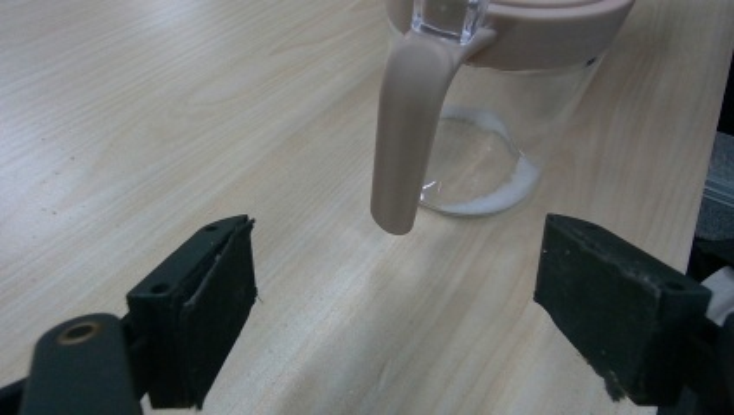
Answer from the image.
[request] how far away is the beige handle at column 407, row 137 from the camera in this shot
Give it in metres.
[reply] 0.112 m
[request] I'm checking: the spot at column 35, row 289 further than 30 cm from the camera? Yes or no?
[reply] no
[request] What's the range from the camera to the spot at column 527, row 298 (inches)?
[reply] 6.1 in
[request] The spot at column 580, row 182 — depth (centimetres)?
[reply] 19.4 cm
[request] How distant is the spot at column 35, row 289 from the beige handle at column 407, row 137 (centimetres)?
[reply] 16.1 cm
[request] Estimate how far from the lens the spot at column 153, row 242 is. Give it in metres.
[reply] 0.167 m
